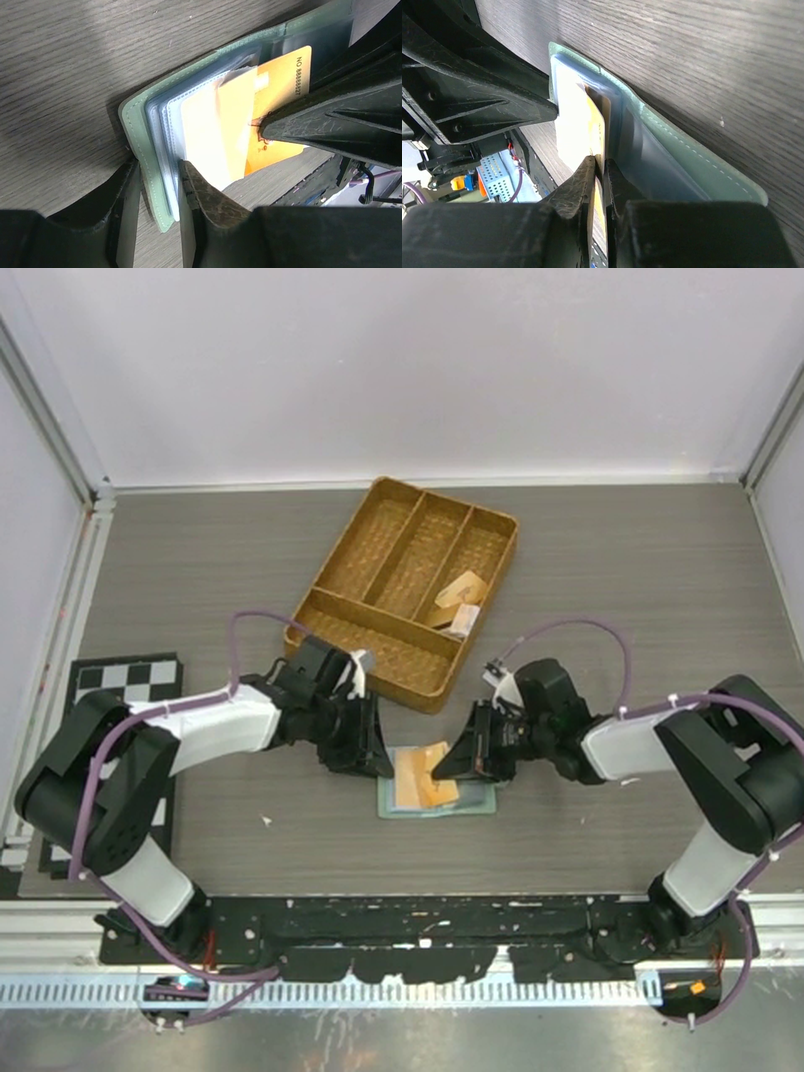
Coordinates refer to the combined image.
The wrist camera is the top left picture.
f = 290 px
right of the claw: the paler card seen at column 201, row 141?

Yep.

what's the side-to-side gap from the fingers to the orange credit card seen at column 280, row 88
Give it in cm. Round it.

Right: 7 cm.

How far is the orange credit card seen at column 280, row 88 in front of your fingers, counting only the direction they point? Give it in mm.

35 mm.

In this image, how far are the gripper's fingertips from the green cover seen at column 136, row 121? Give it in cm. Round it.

3 cm.

